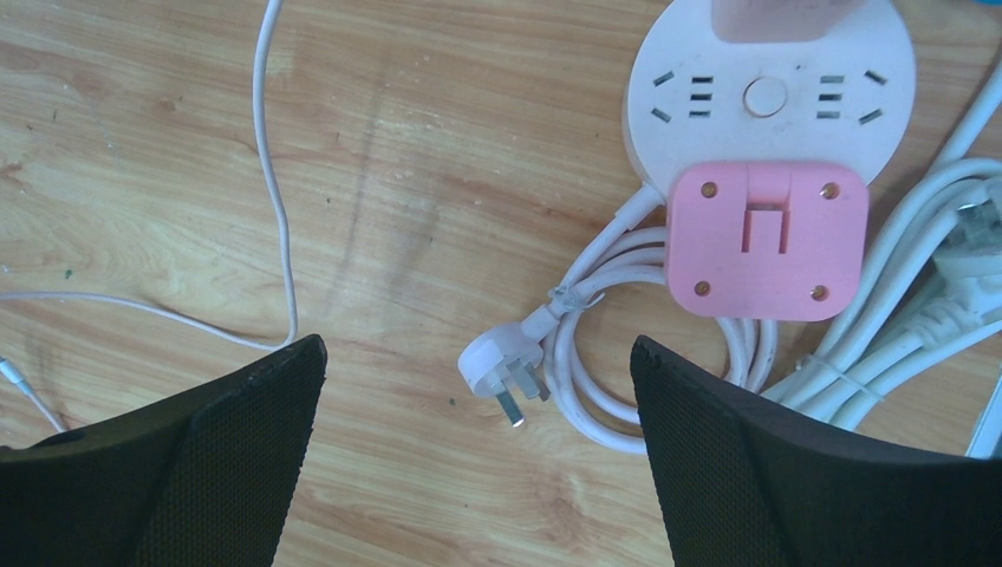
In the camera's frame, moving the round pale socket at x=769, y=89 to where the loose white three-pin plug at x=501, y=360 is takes 10.0 centimetres left, 10.5 centimetres down and 2.5 centimetres forward.
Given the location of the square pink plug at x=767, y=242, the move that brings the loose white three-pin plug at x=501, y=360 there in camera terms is 9.4 centimetres right, 4.7 centimetres up and 3.2 centimetres back.
